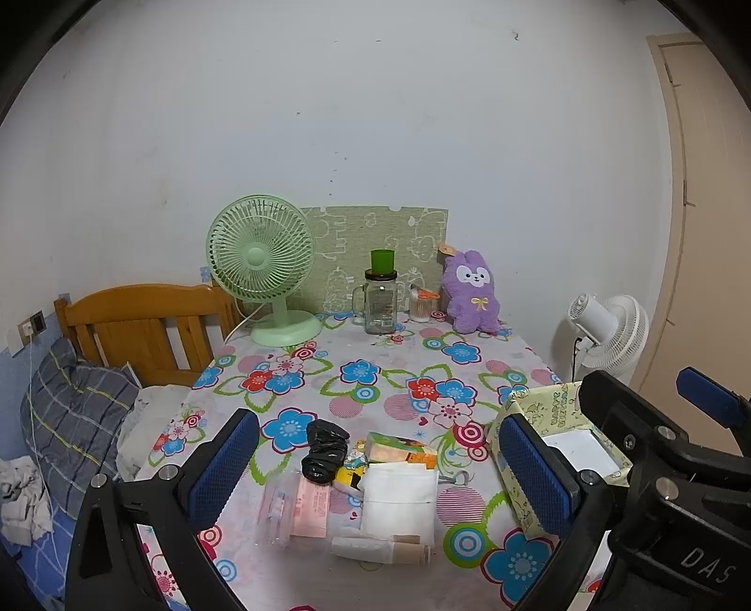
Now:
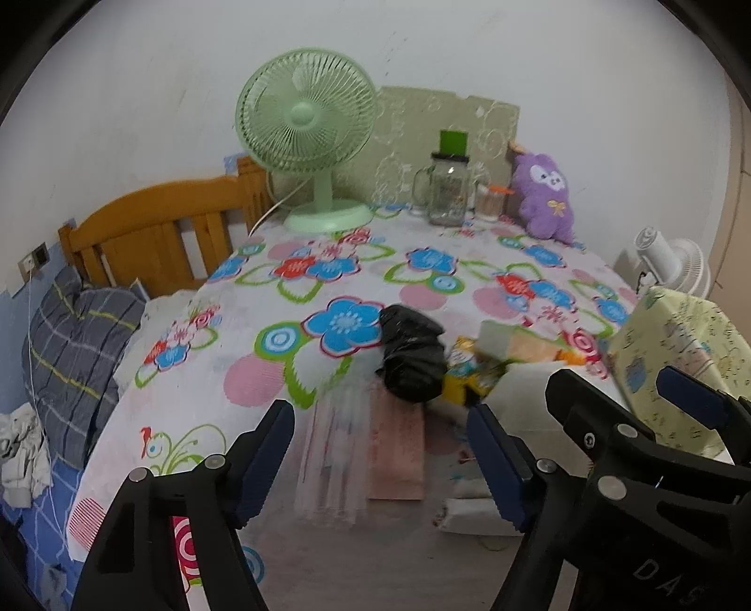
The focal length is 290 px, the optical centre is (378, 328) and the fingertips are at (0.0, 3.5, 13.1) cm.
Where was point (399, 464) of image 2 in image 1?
[311, 517]
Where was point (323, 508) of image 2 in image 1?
[267, 538]
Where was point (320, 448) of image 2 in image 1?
[267, 507]
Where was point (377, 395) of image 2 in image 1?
[302, 478]
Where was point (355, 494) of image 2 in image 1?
[284, 532]
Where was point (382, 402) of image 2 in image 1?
[305, 482]
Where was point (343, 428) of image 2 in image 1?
[280, 497]
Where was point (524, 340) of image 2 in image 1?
[381, 449]
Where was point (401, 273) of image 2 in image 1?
[333, 386]
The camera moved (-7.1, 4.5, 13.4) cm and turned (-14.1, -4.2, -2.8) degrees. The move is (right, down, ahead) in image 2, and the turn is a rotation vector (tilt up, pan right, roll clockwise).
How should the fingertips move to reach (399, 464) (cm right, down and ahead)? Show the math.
Match in image 1: (311, 517)
Lens distortion: too large to triangulate
Depth by eye ≈ 16.5 cm
Right of the camera ≈ 1.3 cm
Down from the camera ≈ 8.4 cm
From the fingertips = (right, down, depth) − fingertips = (1.3, 8.4, 16.5) − (0.0, 3.5, 13.1) = (1.3, 4.9, 3.4) cm
Between the fingers? no
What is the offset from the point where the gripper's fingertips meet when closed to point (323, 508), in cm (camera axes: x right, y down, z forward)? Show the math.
Match in image 1: (267, 538)
Lens distortion: too large to triangulate
Depth by eye ≈ 14.0 cm
Right of the camera ≈ -3.1 cm
Down from the camera ≈ 10.2 cm
From the fingertips = (right, down, depth) − fingertips = (-3.1, 10.2, 14.0) − (0.0, 3.5, 13.1) = (-3.1, 6.7, 0.9) cm
Between the fingers? no
